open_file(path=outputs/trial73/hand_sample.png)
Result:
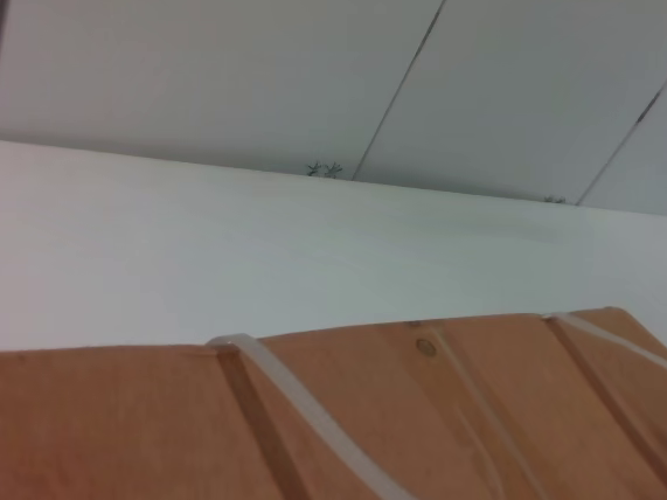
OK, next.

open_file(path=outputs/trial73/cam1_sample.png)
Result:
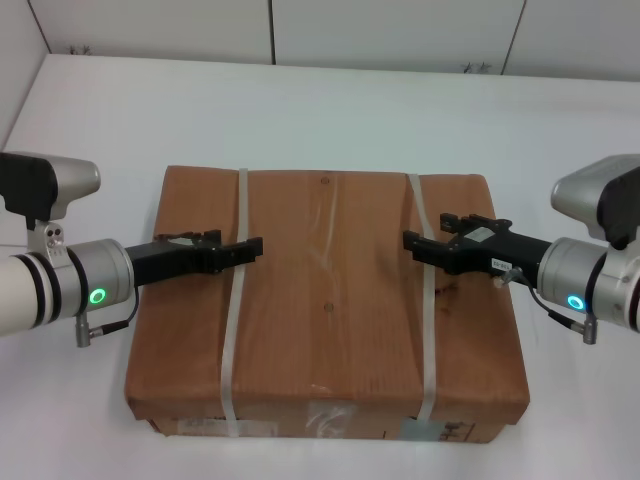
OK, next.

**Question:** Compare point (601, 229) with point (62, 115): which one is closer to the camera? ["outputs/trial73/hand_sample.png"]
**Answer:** point (62, 115)

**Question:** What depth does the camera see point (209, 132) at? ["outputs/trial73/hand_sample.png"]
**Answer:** approximately 521 mm

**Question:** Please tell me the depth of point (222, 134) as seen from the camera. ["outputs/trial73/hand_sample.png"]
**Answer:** approximately 527 mm

